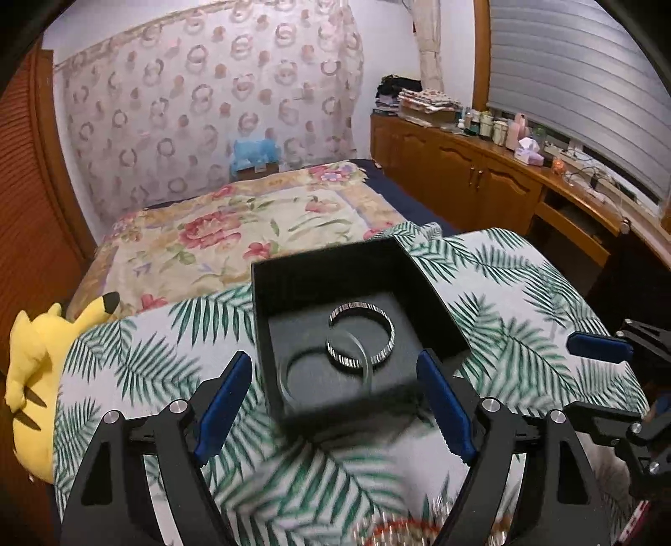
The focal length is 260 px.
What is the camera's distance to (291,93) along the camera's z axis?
1.491 meters

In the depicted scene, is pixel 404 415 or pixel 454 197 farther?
pixel 454 197

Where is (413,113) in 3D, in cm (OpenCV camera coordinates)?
(52.8, -116.8, 140.6)

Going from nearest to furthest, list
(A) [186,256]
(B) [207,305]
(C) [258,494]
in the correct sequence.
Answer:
(C) [258,494]
(B) [207,305]
(A) [186,256]

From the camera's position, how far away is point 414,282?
0.207 m

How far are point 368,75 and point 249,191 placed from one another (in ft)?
4.859

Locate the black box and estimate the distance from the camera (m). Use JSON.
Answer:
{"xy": [294, 273], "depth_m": 0.217}

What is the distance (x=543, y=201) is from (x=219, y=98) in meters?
2.051

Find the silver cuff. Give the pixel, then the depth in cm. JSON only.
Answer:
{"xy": [362, 336], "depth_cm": 21.9}

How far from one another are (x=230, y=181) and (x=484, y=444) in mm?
2094

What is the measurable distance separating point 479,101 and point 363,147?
1072mm

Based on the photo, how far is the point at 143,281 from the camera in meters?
0.694

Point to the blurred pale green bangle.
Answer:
[326,370]

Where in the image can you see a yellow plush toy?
[32, 378]

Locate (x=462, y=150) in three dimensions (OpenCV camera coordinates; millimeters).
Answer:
(714, -761, 1175)

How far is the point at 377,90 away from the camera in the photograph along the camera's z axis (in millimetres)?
1671

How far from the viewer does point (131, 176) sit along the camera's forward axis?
4.423 feet

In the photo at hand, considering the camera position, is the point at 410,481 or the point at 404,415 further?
the point at 404,415

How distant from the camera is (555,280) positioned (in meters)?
0.264

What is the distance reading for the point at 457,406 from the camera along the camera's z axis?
7.4 centimetres

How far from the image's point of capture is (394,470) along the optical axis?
141 millimetres
